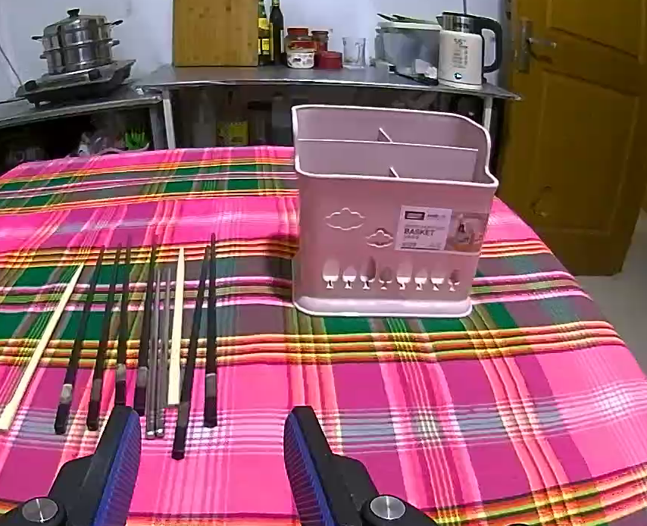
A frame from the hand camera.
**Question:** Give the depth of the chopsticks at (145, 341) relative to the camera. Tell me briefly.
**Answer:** The camera is 0.31 m from the chopsticks at (145, 341).

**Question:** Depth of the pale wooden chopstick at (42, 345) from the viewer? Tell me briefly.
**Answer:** About 0.30 m.

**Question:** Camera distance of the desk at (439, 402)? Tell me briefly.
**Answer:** Estimated at 0.29 m.

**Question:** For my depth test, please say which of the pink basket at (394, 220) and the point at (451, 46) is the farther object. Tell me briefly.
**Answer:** The point at (451, 46) is the farther one.

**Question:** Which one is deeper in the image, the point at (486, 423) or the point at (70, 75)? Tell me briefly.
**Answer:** the point at (70, 75)

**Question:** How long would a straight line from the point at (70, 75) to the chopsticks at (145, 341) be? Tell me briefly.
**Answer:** About 1.30 m apart.

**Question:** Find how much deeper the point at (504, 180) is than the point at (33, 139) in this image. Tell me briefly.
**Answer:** About 0.23 m.

